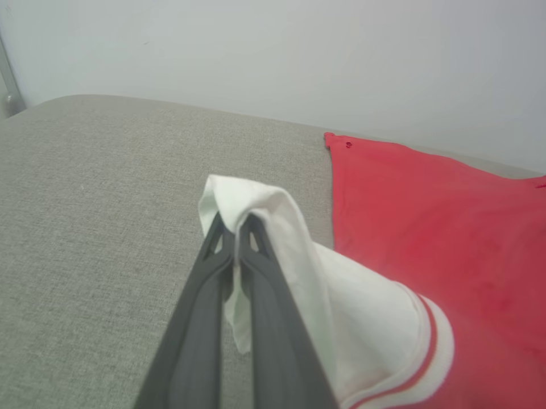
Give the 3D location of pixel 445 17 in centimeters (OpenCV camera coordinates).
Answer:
(30.9, -33.7, 50.0)

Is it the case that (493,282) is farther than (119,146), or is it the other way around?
(119,146)

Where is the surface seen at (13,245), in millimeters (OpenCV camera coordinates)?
(-187, 30, 181)

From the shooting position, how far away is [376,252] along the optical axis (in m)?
0.23

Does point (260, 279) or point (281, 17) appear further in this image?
point (281, 17)

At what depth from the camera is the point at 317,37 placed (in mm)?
525

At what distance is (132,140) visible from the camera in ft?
1.02

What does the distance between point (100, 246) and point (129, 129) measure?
0.633 feet

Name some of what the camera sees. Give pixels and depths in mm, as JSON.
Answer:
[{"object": "pale wall", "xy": [284, 57], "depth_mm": 549}, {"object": "thin metal rod", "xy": [1, 58], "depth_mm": 547}]

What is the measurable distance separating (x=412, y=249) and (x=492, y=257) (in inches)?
2.81

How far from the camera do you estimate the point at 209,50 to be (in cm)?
54.5

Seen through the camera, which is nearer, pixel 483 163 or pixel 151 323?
pixel 151 323

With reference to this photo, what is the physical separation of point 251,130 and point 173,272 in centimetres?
25.1

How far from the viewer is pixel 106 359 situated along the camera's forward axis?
14.8cm

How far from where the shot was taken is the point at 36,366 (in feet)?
0.45

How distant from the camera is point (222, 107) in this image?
62.0 cm

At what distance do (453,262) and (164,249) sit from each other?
0.752 ft

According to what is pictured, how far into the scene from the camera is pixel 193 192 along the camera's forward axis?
0.25 metres
